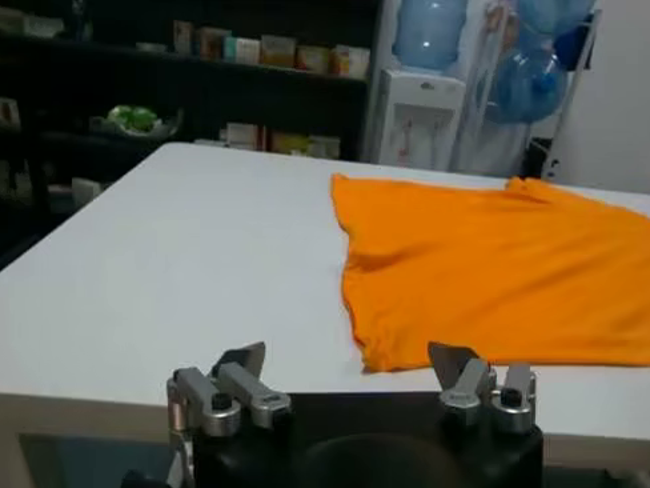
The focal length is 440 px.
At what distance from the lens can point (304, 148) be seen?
6.637 feet

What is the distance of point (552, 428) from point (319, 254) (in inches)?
10.99

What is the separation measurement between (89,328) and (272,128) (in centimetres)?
185.1

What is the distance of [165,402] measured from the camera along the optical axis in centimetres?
28.6

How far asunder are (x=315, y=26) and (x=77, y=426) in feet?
6.410

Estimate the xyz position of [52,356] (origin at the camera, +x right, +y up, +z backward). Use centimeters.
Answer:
(-19.4, -8.0, -31.0)

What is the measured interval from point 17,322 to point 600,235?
70.7 centimetres

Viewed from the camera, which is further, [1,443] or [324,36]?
[324,36]

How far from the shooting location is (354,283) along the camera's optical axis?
0.434 metres

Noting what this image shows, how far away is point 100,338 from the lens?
1.095 ft

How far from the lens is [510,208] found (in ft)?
2.240

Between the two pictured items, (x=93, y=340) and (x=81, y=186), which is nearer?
(x=93, y=340)

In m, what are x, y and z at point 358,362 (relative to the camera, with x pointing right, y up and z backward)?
(0.027, -0.093, -0.344)

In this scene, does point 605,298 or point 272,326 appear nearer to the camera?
point 272,326

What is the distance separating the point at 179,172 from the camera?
666 mm

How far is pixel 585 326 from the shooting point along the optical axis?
422 millimetres

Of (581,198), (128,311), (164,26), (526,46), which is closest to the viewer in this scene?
(128,311)

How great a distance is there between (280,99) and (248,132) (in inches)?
8.59

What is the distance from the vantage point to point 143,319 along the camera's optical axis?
14.12 inches

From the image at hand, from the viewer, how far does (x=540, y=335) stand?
0.399m

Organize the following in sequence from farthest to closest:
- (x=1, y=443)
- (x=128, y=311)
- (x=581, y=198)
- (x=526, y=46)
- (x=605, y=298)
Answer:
(x=526, y=46) → (x=581, y=198) → (x=605, y=298) → (x=128, y=311) → (x=1, y=443)

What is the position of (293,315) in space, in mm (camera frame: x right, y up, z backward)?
(-28, -63, -387)

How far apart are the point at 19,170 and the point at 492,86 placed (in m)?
2.196
